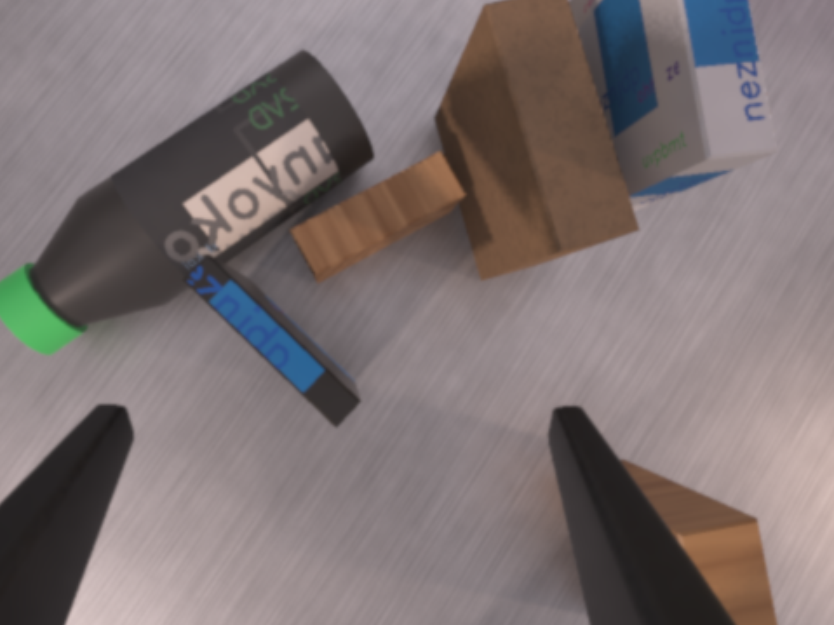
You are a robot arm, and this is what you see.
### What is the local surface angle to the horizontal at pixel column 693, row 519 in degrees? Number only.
90

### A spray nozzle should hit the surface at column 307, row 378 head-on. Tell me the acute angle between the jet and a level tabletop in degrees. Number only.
90

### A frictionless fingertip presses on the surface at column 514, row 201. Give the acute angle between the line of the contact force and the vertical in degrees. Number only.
90

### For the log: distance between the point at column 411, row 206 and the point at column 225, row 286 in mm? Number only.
77

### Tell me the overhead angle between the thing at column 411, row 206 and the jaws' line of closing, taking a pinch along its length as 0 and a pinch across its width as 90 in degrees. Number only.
29

